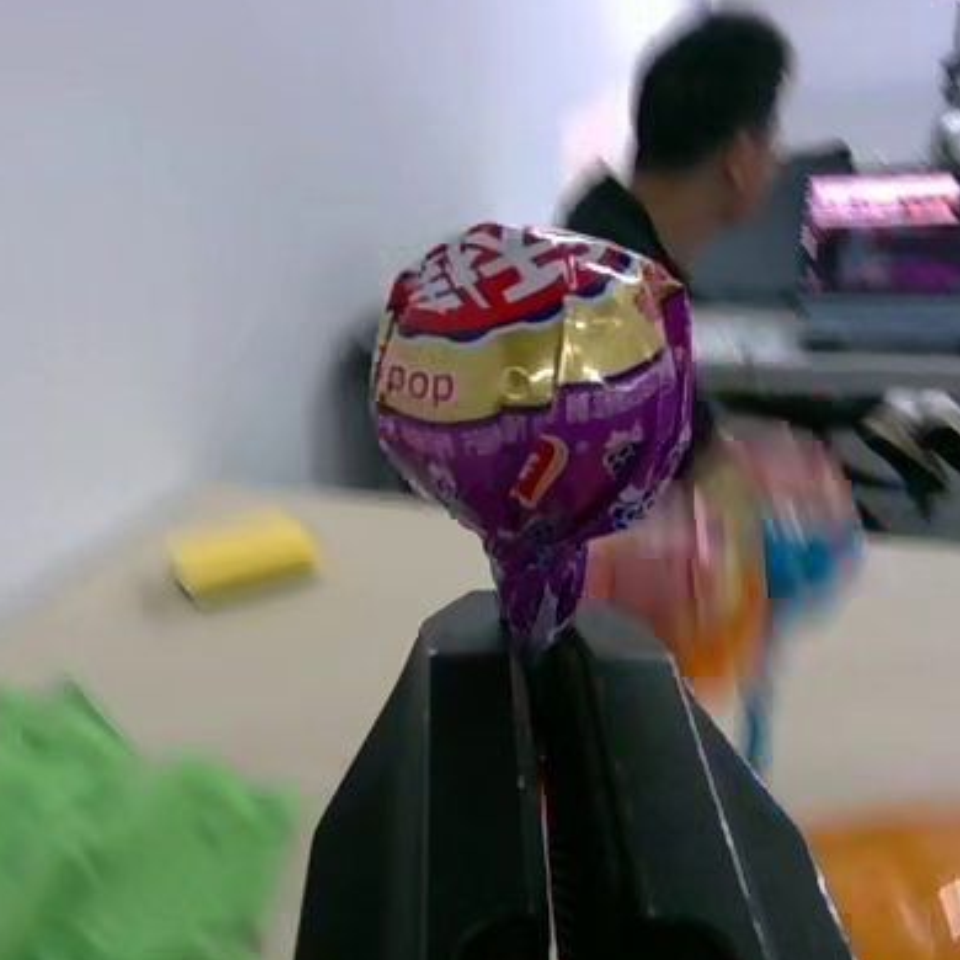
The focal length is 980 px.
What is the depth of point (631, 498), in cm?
8.3
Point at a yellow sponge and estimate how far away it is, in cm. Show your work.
Pixel: (230, 557)
Edge pixels: (176, 570), (310, 537)
Apparent span = sqrt((310 - 176)^2 + (570 - 537)^2) = 138 px
Real span: about 9.9 cm
Depth = focal length * real span / apparent span = 980 * 9.9 / 138 = 70.3 cm
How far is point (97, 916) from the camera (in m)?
0.37
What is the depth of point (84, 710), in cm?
55.6
